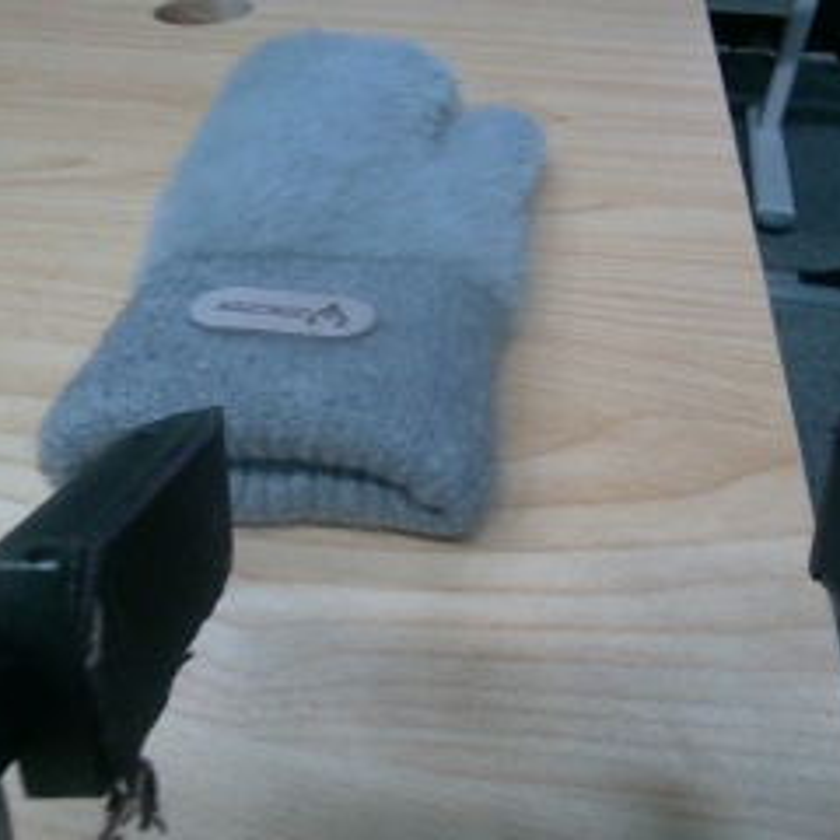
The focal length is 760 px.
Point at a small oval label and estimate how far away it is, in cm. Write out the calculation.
Position in the image: (285, 313)
Edges: (190, 305), (372, 319)
Apparent size = sqrt((372 - 190)^2 + (319 - 305)^2) = 183 px
Actual size: about 3.7 cm
Distance from the camera = focal length * actual size / apparent size = 760 * 3.7 / 183 = 15.4 cm
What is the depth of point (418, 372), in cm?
14.7
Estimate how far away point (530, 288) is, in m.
0.21
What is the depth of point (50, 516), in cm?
6.9
